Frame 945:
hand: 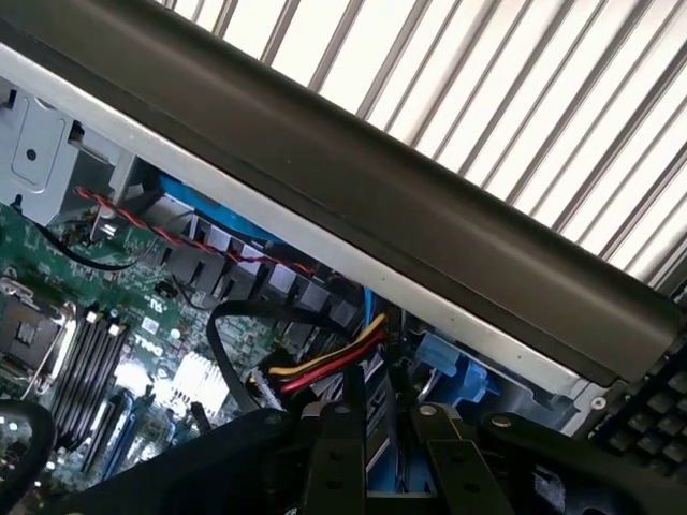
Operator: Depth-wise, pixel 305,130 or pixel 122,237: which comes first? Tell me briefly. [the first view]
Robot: Pixel 305,130.
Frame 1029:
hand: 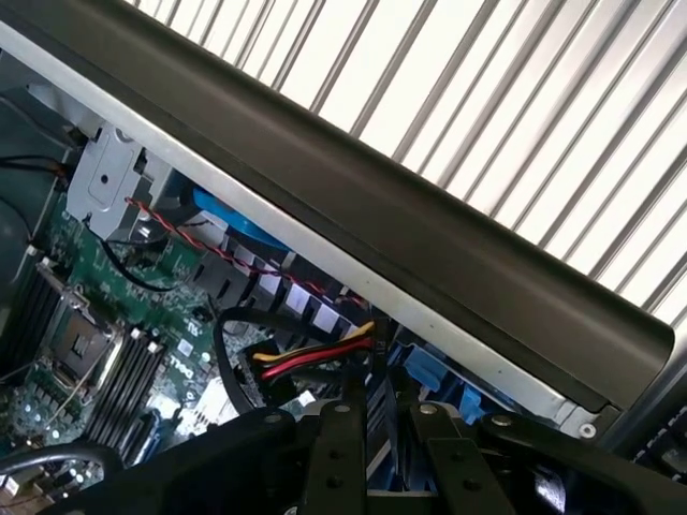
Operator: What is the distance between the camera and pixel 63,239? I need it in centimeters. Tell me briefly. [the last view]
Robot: 40.1 cm.
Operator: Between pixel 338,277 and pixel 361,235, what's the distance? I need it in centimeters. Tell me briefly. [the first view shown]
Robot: It comes to 7.7 cm.
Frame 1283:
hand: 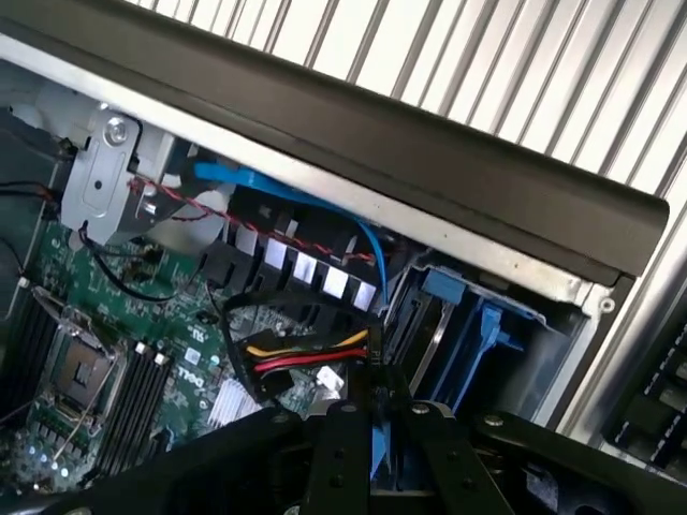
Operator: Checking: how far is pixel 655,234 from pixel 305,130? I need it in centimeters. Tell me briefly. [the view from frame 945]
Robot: It comes to 28.2 cm.
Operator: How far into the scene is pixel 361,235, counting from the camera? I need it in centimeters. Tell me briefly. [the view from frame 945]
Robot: Around 14.7 cm.
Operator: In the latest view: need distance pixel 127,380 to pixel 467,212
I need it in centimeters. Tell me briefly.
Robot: 35.3 cm
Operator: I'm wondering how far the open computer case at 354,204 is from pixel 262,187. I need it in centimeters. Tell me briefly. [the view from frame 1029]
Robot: Just about 3.9 cm.
